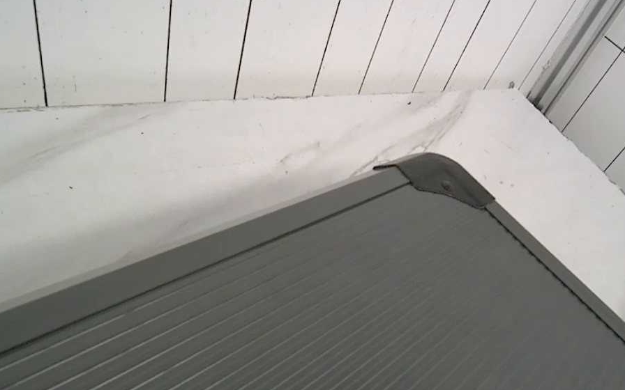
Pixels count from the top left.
Input: The spot at pixel (319,28) or the spot at pixel (8,184), farther from camera? Tell me briefly.
Output: The farther one is the spot at pixel (319,28).
Input: The spot at pixel (89,134) or the spot at pixel (608,72), farther from camera? Tell me briefly.
Output: The farther one is the spot at pixel (608,72).
Input: The spot at pixel (596,28) or the spot at pixel (56,170), farther from camera? Tell me briefly.
Output: The farther one is the spot at pixel (596,28).
Input: The spot at pixel (8,184) and the spot at pixel (7,205): distance in cm? Tell me briefly.
Output: 1.5 cm or so.
Input: The spot at pixel (7,205) — depth in cm? Tell me briefly.
Output: That's 25.7 cm.
